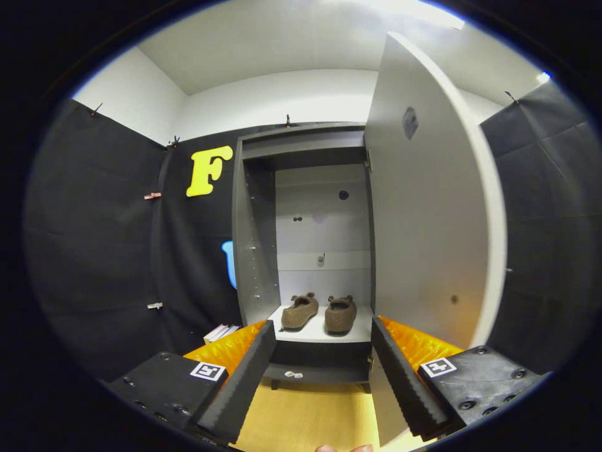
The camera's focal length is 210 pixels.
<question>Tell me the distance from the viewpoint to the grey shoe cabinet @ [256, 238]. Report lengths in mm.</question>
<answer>589</answer>
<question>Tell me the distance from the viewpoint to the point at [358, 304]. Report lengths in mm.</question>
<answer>680</answer>
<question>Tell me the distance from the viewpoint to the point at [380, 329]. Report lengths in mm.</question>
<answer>112</answer>
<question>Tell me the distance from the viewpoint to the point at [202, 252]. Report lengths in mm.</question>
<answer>854</answer>
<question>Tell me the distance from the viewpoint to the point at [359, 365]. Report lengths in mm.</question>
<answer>494</answer>
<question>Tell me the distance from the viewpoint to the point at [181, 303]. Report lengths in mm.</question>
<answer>816</answer>
